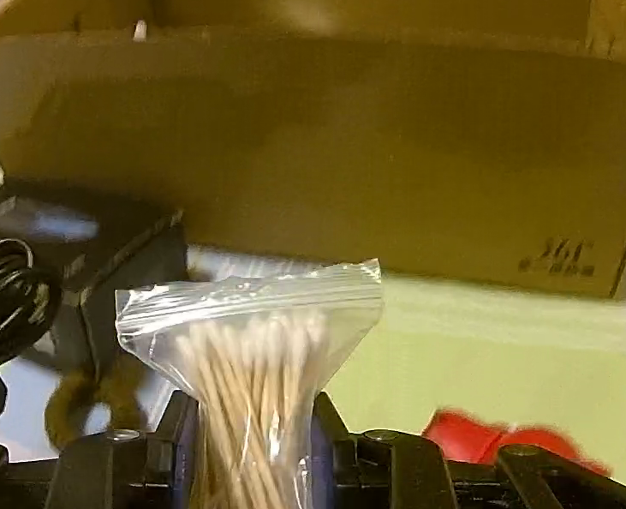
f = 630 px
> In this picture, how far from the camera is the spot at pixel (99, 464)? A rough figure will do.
roughly 0.08 m
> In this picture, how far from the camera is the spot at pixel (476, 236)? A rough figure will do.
roughly 0.28 m
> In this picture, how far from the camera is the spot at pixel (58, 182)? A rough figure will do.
roughly 0.32 m
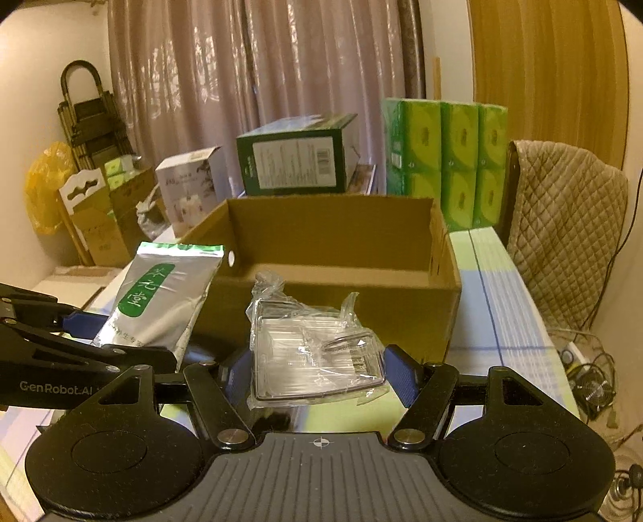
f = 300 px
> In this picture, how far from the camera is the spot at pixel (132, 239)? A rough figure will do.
roughly 1.13 m
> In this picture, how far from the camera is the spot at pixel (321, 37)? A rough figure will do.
roughly 1.12 m
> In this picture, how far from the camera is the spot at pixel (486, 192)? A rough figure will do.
roughly 0.53 m
